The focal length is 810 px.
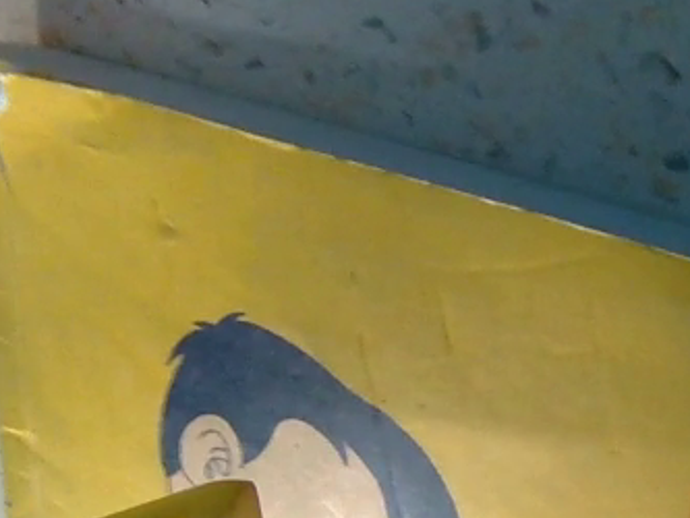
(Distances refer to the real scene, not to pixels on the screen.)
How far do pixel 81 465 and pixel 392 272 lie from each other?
7.6 cm

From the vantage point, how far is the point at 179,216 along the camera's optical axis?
111 millimetres

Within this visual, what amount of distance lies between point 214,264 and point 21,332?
4.7 centimetres

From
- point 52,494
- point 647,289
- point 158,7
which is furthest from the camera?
point 52,494

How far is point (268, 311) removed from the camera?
0.11 meters

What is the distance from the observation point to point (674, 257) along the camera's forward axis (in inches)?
3.12

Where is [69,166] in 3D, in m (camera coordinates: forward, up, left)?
(0.119, 0.013, 0.038)

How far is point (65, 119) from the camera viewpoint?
116 millimetres

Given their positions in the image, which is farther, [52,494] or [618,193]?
[52,494]

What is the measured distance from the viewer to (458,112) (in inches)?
3.88

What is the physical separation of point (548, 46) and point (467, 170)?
0.69 inches

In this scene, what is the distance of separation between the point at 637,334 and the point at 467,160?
3.1 centimetres

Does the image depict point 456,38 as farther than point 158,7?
No

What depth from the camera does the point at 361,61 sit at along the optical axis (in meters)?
0.10

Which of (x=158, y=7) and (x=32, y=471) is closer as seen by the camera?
(x=158, y=7)

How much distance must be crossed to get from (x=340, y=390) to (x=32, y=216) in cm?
5.5

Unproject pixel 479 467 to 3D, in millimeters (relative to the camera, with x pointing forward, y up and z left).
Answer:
(100, -26, -17)

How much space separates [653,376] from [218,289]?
0.189 ft

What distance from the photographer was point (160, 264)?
11.6 cm

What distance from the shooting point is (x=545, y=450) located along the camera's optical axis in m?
0.09

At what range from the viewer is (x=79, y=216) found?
4.78 inches

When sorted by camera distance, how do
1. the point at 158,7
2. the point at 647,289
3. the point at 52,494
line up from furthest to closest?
the point at 52,494 → the point at 158,7 → the point at 647,289

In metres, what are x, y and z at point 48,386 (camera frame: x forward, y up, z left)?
(0.142, -0.021, 0.048)
